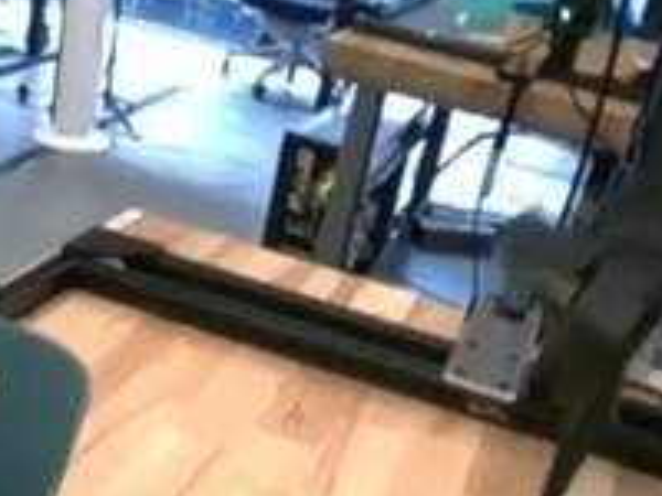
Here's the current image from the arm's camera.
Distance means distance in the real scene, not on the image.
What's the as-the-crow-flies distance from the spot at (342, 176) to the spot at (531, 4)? 74.2 cm
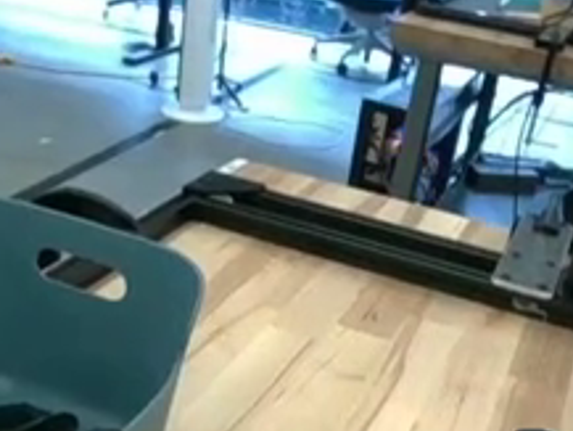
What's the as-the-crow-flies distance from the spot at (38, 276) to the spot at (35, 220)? 3.2 cm
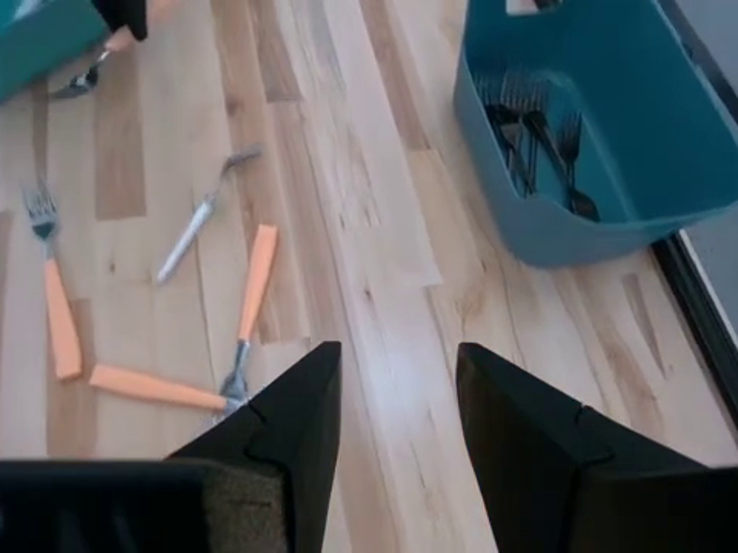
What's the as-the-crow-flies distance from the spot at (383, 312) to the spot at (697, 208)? 29.8 cm
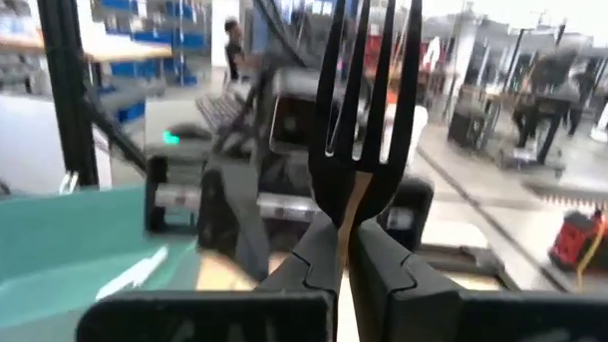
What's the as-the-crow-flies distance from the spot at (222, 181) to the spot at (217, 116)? 92.9 cm
